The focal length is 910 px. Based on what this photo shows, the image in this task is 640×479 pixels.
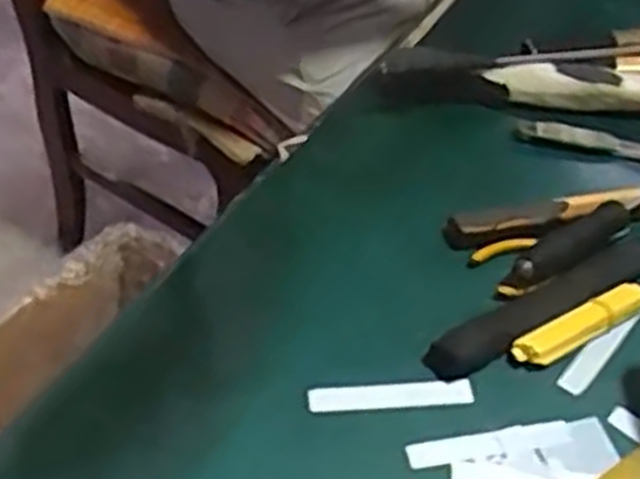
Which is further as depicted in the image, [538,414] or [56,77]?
[56,77]

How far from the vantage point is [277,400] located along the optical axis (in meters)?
0.543

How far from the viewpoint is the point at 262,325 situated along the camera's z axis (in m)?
0.572

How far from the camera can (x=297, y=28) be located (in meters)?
1.055

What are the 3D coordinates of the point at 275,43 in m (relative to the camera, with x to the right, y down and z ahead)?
(-0.051, -0.226, 1.049)

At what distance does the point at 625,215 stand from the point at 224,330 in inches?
11.36

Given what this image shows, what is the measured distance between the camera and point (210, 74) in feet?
3.787

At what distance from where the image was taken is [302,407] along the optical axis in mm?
541

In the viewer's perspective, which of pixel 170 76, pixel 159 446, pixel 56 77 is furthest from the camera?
pixel 56 77

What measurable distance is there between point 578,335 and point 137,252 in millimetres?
613

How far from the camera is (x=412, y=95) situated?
0.734 m

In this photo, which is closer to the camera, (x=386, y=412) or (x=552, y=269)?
(x=386, y=412)

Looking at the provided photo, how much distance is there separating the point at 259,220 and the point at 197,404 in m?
0.148

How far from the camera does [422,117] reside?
2.400 feet

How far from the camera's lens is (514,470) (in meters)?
0.510

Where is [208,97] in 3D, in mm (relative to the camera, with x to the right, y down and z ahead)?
(-142, -181, 1164)

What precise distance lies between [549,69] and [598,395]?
0.289 meters

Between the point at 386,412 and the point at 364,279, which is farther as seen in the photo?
the point at 364,279

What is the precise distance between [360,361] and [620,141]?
0.988 ft

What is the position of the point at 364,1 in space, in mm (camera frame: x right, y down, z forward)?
(51, -274, 1044)

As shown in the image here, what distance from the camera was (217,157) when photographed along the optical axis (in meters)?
1.155

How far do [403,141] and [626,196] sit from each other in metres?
0.178

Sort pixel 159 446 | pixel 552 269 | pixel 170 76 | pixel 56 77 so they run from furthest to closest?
pixel 56 77 → pixel 170 76 → pixel 552 269 → pixel 159 446
